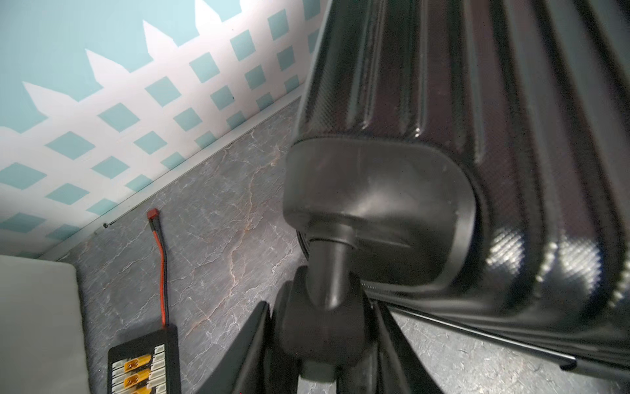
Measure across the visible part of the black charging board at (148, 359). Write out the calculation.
True size ~ 7.5 cm
Endpoints: (108, 359), (178, 359)
Apparent size = 178 - 108 = 70 px
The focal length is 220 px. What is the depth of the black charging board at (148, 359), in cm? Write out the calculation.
Depth = focal length * true size / apparent size = 220 * 7.5 / 70 = 23.6 cm
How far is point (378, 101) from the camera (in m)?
0.085
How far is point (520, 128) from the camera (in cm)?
7.7
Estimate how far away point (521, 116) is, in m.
0.079
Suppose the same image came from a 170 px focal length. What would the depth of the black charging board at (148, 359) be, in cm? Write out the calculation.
Depth = focal length * true size / apparent size = 170 * 7.5 / 70 = 18.2 cm
